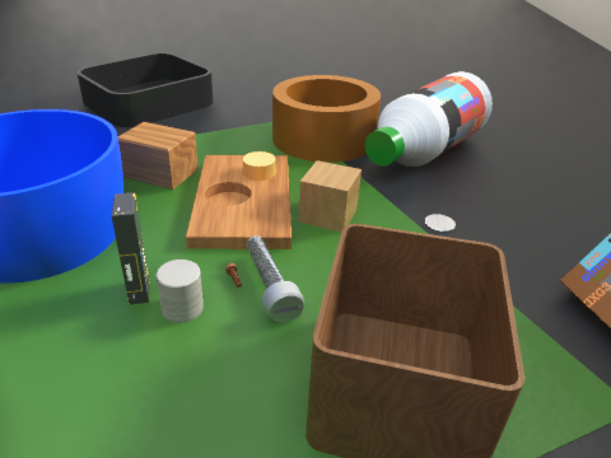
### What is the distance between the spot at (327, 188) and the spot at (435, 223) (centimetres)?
9 centimeters

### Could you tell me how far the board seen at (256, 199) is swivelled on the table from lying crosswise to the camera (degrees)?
87 deg

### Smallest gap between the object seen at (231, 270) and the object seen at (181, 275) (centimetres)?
2 centimeters

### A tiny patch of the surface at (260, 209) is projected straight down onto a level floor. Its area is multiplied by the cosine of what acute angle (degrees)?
0 deg

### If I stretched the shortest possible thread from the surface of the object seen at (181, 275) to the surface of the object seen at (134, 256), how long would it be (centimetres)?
1 centimeter

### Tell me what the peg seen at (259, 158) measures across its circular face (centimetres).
3 centimeters

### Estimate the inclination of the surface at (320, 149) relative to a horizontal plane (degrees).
90 deg

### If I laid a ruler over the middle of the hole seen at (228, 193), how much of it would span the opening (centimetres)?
4 centimeters

